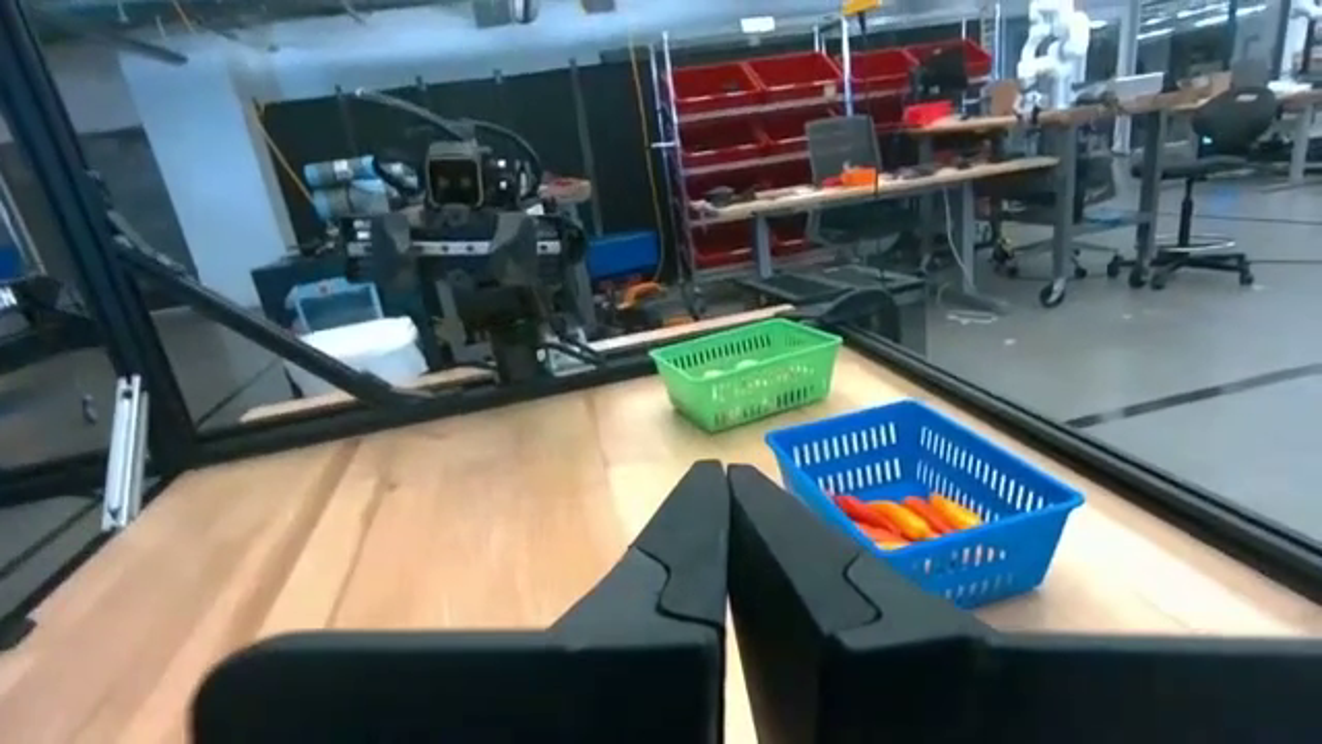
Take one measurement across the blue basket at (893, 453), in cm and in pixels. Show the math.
Actual span ≈ 16.1 cm
Edges: (800, 426), (1047, 565)
Span in the image = √((1047 - 800)² + (565 - 426)²) = 283 px
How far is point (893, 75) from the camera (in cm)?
392.4
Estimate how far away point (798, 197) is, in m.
3.359
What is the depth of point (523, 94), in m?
3.806
